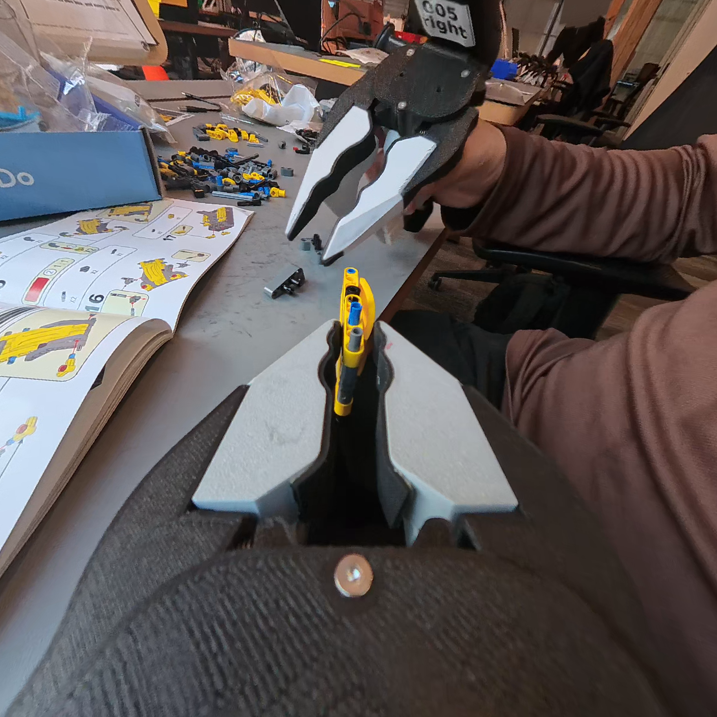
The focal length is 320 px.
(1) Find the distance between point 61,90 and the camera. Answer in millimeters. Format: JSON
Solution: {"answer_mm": 255}
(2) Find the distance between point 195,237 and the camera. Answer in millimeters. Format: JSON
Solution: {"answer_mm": 255}
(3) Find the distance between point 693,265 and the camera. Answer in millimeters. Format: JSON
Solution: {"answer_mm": 2257}
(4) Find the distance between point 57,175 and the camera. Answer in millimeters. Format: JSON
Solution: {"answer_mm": 232}
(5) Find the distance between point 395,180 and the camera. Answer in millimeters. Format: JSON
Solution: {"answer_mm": 200}
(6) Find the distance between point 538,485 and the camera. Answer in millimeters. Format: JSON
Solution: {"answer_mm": 68}
